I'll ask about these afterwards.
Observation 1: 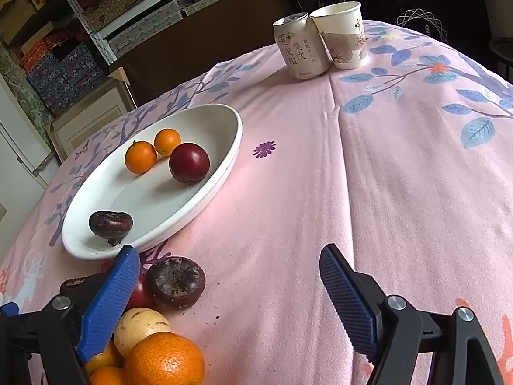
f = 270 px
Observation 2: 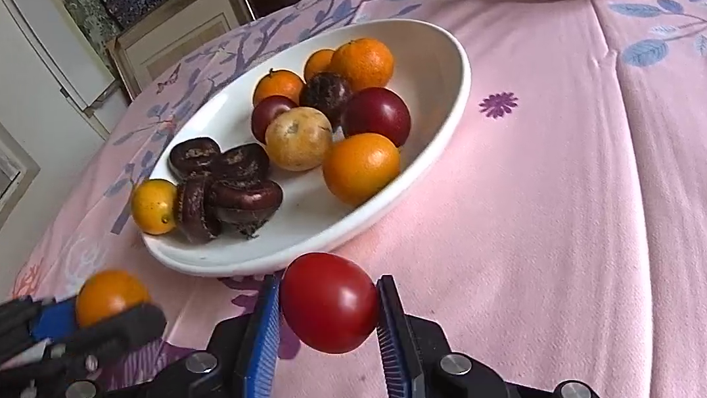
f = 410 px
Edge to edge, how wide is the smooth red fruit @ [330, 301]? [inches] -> 1.2
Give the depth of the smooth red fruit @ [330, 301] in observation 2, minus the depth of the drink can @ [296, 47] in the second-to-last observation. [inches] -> -8.7
